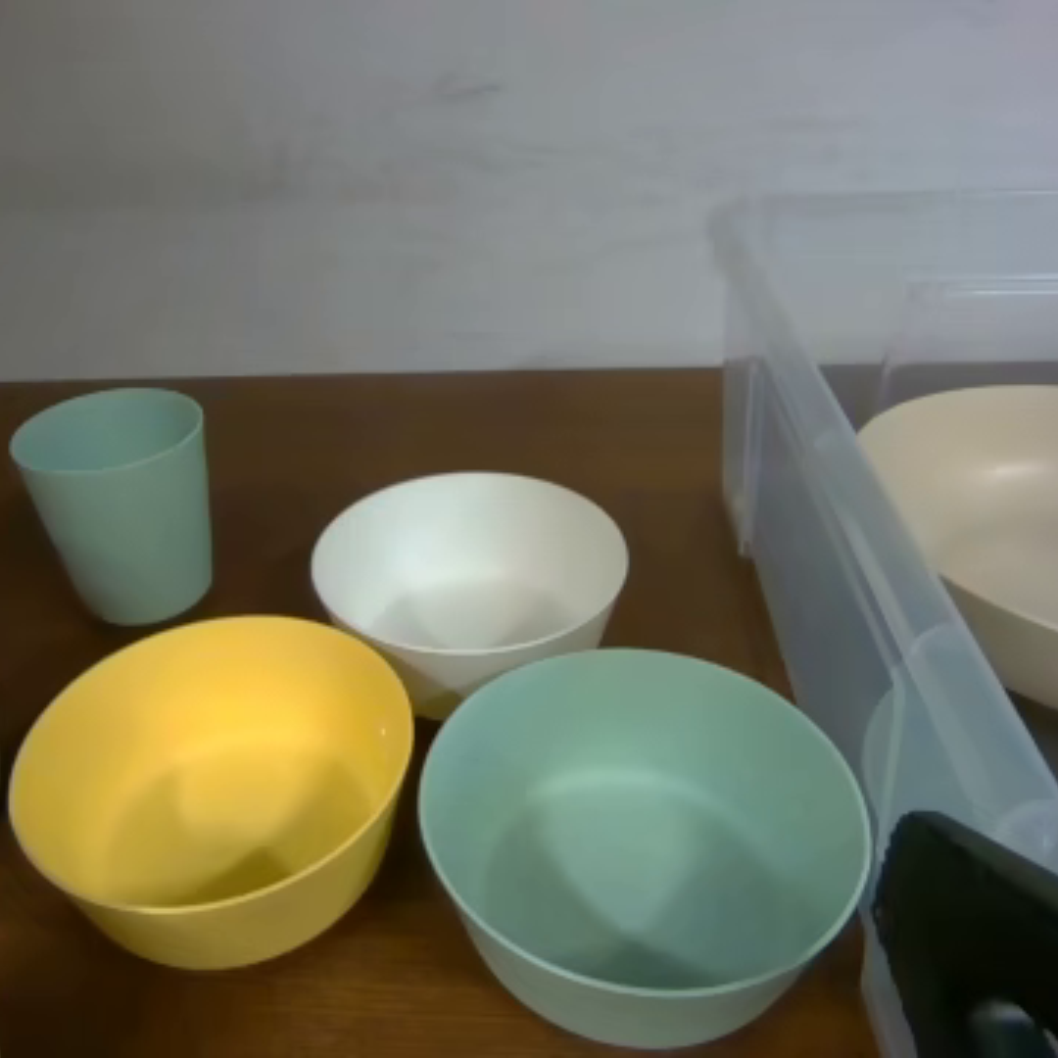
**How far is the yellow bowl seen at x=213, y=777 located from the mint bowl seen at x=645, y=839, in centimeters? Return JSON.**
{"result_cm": 14.0}

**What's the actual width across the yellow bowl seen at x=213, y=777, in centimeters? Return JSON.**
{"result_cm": 10.6}

